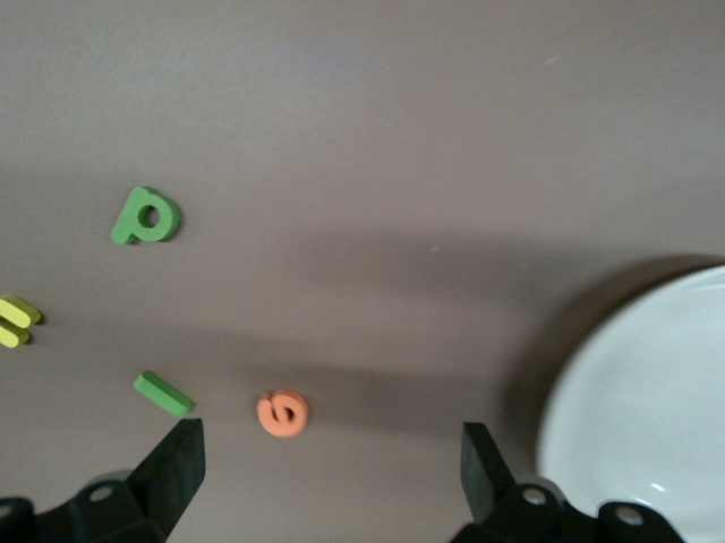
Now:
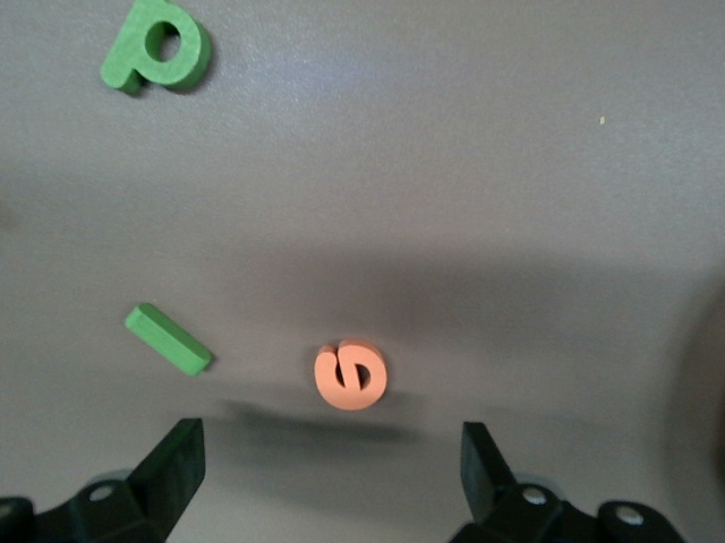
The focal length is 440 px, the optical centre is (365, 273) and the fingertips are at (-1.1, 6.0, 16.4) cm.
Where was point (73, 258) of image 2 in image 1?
[98, 343]
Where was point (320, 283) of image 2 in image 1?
[257, 354]
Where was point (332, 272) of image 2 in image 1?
[264, 347]
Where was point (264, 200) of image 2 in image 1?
[218, 304]
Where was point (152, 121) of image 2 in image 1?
[144, 259]
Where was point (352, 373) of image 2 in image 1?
[282, 413]
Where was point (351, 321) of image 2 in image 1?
[279, 377]
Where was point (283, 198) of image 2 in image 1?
[230, 302]
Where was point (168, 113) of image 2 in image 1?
[154, 254]
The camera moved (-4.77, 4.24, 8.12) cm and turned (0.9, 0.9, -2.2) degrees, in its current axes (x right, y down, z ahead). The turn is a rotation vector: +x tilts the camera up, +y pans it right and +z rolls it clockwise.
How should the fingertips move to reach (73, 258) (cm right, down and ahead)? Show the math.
Same point in image 1: (98, 343)
Lens distortion: small
With the camera's turn undone = (98, 343) rotated by (-0.9, -0.9, 2.2) degrees = (85, 340)
Shift in y = 340 − 258 = 82 px
Pixels from centre = 340 − 273 = 67 px
Depth = (focal length × move down − pixels from centre × move ahead) ÷ shift = (440 × 4.24 − 67 × 8.12) ÷ 82 = (1865.6 − 544.04) ÷ 82 = 1321.56 ÷ 82 = 16.1 cm
Right of the camera ≈ -10.8 cm
Down from the camera ≈ -0.6 cm
From the fingertips = (right, down, depth) − fingertips = (-10.8, -0.6, 16.1) − (-1.1, 6.0, 16.4) = (-9.7, -6.6, -0.3) cm
Is that point where the fingertips would close? no
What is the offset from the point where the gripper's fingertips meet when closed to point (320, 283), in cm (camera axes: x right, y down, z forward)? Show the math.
Same point in image 1: (257, 354)
Lens distortion: small
With the camera's turn undone = (257, 354) rotated by (-0.9, -0.9, 2.2) degrees = (246, 357)
Shift in x = 246 − 320 = -74 px
Pixels from centre = 246 − 365 = -119 px
Depth = (focal length × move right − pixels from centre × move ahead) ÷ shift = (440 × (-4.77) − (-119) × 8.12) ÷ (-74) = (-2098.8 − (-966.28)) ÷ (-74) = -1132.52 ÷ (-74) = 15.3 cm
Right of the camera = (x − centre x) × depth ÷ focal length = (320 − 365) × 15.3 ÷ 440 = -1.6 cm
Down from the camera = (y − centre y) × depth ÷ focal length = (283 − 273) × 15.3 ÷ 440 = 0.3 cm
From the fingertips = (right, down, depth) − fingertips = (-1.6, 0.3, 15.3) − (-1.1, 6.0, 16.4) = (-0.5, -5.7, -1.1) cm
Is that point where the fingertips would close? no
